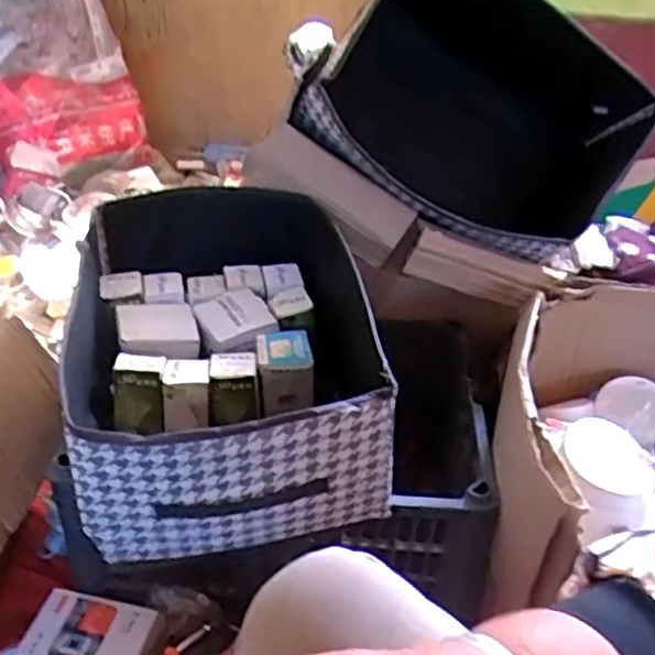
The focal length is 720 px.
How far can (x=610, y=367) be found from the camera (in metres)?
0.980

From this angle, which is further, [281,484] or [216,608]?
[216,608]

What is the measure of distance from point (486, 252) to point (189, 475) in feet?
1.746

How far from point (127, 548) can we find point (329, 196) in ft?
1.713

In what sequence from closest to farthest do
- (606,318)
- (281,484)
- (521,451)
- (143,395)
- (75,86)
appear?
(281,484)
(521,451)
(143,395)
(606,318)
(75,86)

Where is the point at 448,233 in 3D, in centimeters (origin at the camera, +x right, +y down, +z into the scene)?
(16.1, -12.4, 95.4)

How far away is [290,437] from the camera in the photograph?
61.3 centimetres

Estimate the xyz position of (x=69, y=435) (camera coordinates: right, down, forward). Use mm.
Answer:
(-213, 89, 593)

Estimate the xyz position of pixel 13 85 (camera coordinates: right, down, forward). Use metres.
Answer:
(-0.780, -0.602, 1.787)

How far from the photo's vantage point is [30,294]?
4.398 ft

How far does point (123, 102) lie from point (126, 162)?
160 millimetres

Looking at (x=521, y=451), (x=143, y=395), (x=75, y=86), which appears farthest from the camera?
(x=75, y=86)

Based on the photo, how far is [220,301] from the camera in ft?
3.106

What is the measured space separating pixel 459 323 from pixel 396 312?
0.090 metres

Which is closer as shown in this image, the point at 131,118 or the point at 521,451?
the point at 521,451

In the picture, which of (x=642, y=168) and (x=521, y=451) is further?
(x=642, y=168)

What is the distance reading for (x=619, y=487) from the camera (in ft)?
2.770

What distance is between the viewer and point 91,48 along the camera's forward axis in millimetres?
1926

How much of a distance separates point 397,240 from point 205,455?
47.5 cm

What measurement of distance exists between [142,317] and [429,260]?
38.1 centimetres

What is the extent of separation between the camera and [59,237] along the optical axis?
1428 millimetres

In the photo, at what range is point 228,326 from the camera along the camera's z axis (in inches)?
35.55

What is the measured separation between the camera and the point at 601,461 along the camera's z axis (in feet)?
2.718
